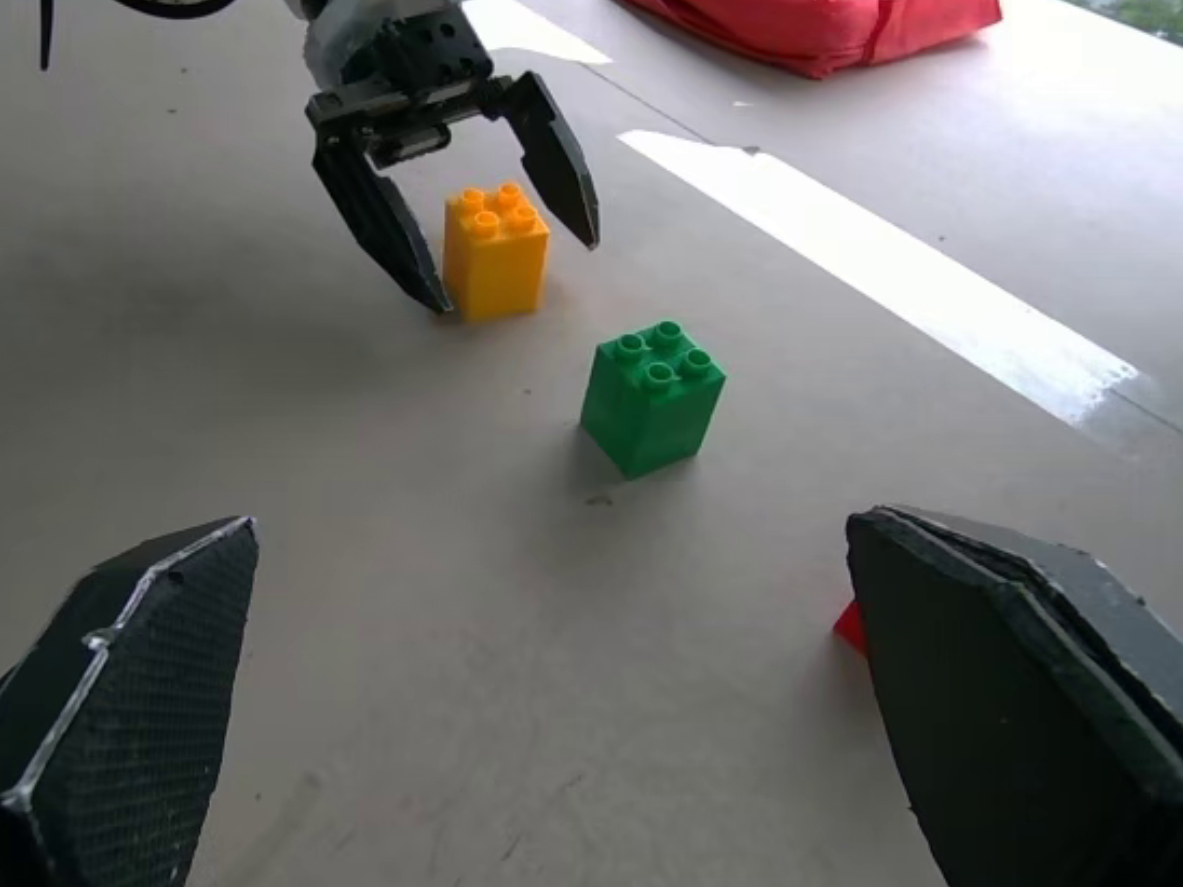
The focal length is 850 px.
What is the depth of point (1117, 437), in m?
0.306
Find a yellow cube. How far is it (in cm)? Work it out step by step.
Location: (497, 232)
Endpoints: (496, 193), (496, 318)
Apparent size = 318 - 193 = 125 px
Actual size ~ 4.6 cm
Distance = focal length * actual size / apparent size = 850 * 4.6 / 125 = 31.3 cm
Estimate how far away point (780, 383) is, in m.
0.311
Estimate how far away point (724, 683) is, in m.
0.234
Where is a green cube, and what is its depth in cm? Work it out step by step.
Location: (655, 383)
Endpoints: (598, 441), (703, 351)
Apparent size = sqrt((703 - 598)**2 + (441 - 351)**2) = 138 px
Actual size ~ 4.5 cm
Distance = focal length * actual size / apparent size = 850 * 4.5 / 138 = 27.7 cm
